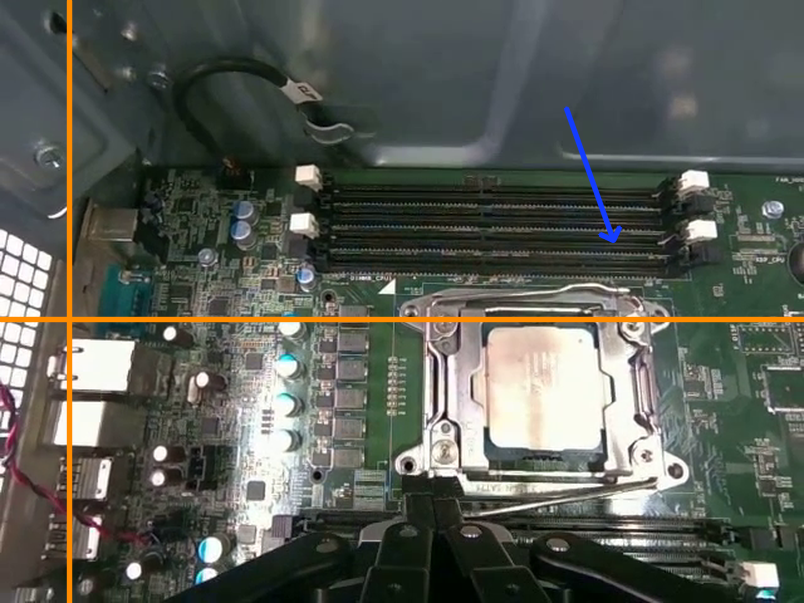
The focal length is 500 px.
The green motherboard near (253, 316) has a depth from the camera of 0.195m.
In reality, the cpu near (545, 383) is 0.045m wide.
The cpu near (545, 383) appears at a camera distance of 0.178m.
